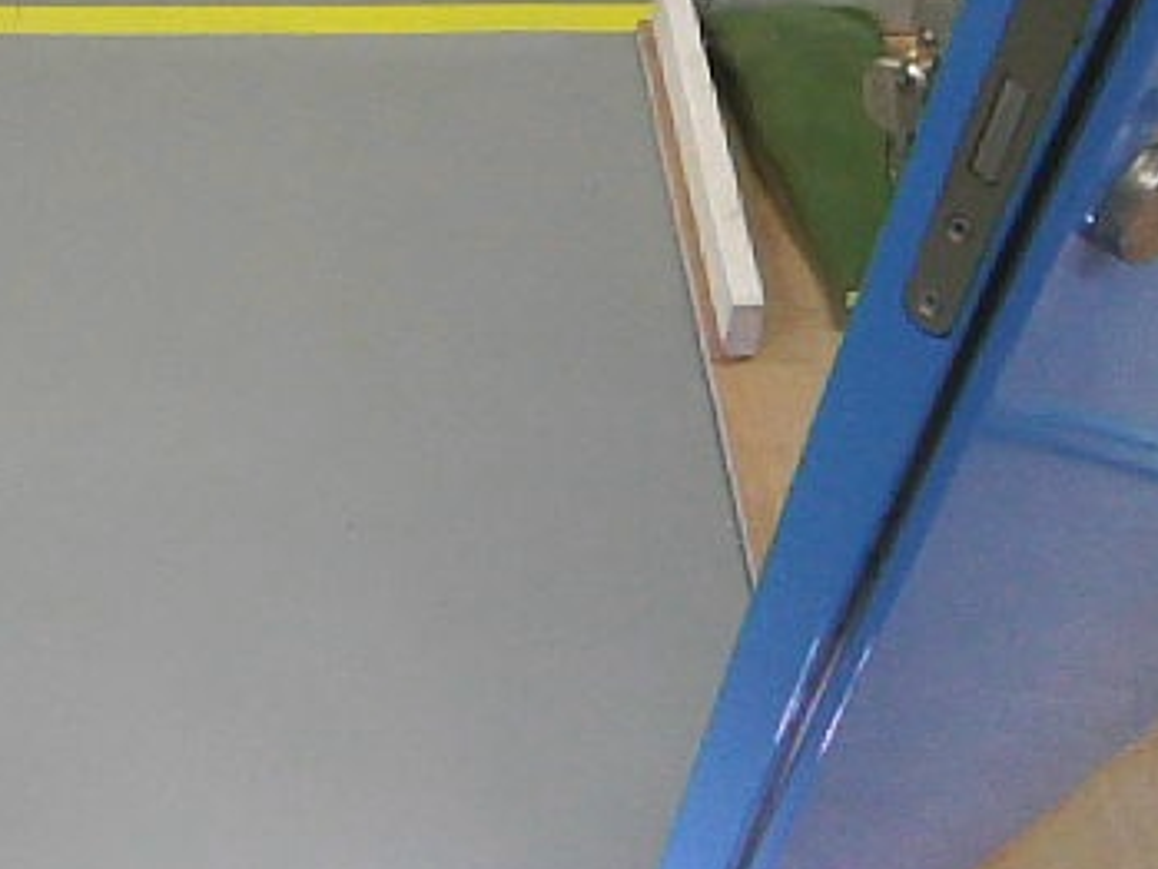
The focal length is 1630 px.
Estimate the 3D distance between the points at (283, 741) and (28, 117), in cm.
86.9
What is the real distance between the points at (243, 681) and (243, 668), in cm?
1.6
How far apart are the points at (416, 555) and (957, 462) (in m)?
0.993
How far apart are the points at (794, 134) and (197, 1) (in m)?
0.772
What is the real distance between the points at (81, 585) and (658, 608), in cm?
53.2
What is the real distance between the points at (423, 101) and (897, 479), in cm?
143.2
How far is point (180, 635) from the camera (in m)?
1.489
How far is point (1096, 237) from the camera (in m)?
0.483
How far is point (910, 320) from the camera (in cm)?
52.3
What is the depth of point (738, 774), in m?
0.768
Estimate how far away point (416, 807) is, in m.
1.374
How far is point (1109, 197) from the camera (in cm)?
46.9
